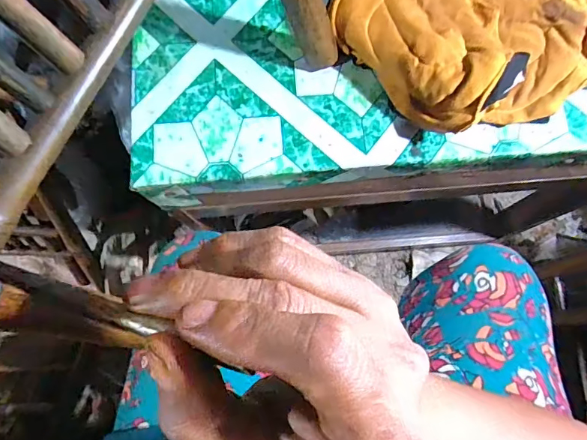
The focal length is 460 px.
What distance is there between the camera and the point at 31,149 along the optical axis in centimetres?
20.2

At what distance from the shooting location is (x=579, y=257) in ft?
2.69

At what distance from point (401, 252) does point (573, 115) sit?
595 millimetres

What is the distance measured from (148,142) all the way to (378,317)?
0.29m

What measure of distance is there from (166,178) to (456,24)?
0.913 ft

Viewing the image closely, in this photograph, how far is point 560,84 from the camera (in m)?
0.38

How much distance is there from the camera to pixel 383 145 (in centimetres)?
38.9

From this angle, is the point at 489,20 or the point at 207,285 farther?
the point at 489,20

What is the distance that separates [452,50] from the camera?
0.36 m

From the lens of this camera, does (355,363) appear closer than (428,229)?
Yes

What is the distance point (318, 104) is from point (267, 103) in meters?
0.05

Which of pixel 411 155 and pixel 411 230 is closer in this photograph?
pixel 411 155

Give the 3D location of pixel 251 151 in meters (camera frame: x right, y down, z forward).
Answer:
(-0.035, -0.058, 0.389)

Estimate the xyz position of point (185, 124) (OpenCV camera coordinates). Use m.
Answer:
(-0.092, -0.082, 0.394)

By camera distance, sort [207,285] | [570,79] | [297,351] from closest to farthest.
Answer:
1. [297,351]
2. [207,285]
3. [570,79]

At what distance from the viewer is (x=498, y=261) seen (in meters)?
0.49

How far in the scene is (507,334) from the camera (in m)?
0.44

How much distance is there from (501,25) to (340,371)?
39.5 centimetres

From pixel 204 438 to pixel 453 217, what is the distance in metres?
0.86

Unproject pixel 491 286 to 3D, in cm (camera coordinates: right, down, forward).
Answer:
(20.5, 6.9, 46.9)

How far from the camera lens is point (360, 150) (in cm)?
38.6

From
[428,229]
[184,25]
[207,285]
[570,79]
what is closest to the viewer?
[207,285]

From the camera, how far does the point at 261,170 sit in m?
0.39
